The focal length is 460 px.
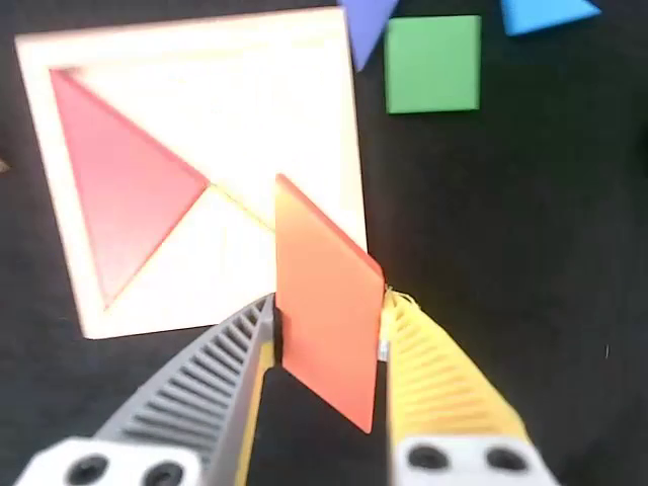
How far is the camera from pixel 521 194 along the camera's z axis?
20.0 centimetres

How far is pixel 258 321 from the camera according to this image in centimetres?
11.5

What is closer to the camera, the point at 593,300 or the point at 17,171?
the point at 17,171

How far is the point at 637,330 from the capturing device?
22.0 cm

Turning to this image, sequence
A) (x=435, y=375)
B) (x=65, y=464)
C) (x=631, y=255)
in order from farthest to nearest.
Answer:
(x=631, y=255), (x=435, y=375), (x=65, y=464)

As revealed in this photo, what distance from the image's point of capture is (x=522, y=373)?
22.1cm

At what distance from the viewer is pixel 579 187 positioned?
0.201 meters

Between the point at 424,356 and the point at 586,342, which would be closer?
the point at 424,356

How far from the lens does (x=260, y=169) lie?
190 millimetres

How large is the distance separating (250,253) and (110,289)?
0.060 metres

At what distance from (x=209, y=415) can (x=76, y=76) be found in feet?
0.492

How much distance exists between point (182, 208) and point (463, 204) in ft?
0.390

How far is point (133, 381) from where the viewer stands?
0.682ft

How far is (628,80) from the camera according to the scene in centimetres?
19.1

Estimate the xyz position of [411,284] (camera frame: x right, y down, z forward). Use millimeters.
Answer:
(44, 21, 207)

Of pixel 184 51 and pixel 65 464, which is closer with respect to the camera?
pixel 65 464

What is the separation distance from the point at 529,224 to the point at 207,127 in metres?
0.144

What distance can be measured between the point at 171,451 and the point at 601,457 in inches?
9.88

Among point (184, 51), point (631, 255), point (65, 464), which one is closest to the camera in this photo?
point (65, 464)

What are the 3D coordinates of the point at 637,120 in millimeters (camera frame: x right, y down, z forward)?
(137, -49, 195)

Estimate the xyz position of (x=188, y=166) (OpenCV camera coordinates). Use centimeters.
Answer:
(-5.0, -2.9, 18.6)

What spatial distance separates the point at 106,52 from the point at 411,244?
145mm

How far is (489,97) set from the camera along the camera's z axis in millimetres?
189
